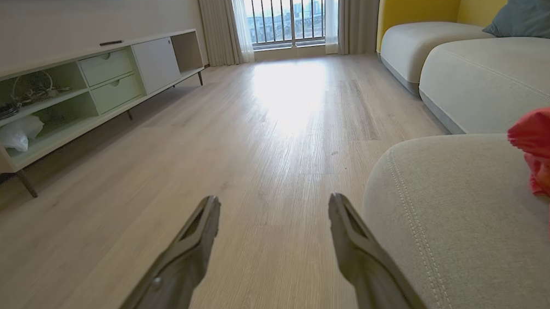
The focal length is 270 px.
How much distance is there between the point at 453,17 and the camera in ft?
7.471

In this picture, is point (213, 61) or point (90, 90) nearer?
point (90, 90)

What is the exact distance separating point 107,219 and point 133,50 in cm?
113.4

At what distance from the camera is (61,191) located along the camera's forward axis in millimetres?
1167

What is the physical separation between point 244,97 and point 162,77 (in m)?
0.604

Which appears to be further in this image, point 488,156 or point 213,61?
point 213,61

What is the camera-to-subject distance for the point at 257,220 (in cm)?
85.5

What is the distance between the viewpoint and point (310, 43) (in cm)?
346.3

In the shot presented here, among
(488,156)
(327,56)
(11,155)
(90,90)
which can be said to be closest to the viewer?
(488,156)

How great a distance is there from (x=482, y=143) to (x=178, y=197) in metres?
0.927

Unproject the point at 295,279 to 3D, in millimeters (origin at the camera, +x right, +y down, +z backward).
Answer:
(50, 302, -653)

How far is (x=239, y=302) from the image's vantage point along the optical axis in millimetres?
617

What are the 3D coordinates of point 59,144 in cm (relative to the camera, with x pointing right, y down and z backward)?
(-97.8, -4.5, -120.8)

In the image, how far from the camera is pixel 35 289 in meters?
0.716

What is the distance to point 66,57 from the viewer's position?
49.44 inches

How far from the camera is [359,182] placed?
0.979m

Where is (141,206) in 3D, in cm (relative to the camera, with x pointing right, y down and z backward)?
(-49.6, 19.3, -100.4)

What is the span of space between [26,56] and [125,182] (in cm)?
91.0

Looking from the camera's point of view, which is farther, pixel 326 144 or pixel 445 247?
pixel 326 144

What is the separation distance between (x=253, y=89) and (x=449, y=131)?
1495mm

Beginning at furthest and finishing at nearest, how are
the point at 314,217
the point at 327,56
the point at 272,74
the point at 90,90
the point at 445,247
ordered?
the point at 327,56 > the point at 272,74 > the point at 90,90 > the point at 314,217 > the point at 445,247

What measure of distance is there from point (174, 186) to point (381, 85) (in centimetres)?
160.9

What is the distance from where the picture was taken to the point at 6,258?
2.731 feet
